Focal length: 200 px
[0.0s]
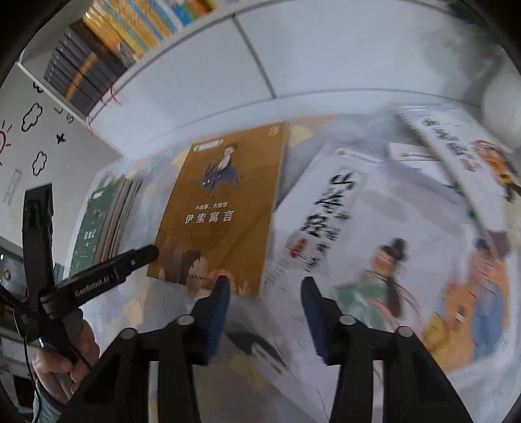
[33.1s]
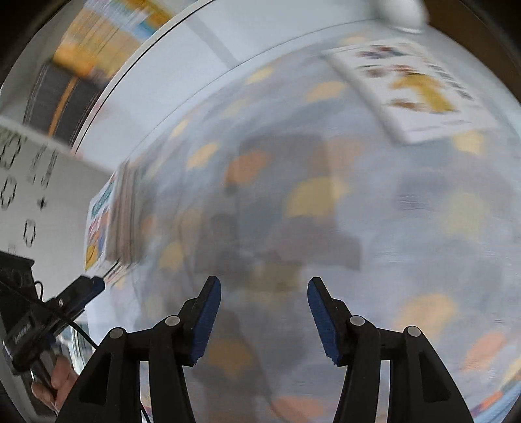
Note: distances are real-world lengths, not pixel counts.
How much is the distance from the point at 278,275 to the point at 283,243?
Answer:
About 3.0 cm, straight-line.
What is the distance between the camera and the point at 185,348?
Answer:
Its depth is about 6.4 cm.
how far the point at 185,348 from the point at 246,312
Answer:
I get 12.7 cm.
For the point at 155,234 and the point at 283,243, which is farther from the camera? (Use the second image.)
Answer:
Farther: the point at 155,234
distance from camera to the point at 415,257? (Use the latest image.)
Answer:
It's about 12.5 cm away.
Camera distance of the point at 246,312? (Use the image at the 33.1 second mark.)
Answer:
It's roughly 18.5 cm from the lens.
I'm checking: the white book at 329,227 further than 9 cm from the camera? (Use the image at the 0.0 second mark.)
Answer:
yes
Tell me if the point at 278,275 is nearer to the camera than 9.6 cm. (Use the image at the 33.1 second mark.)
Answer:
no
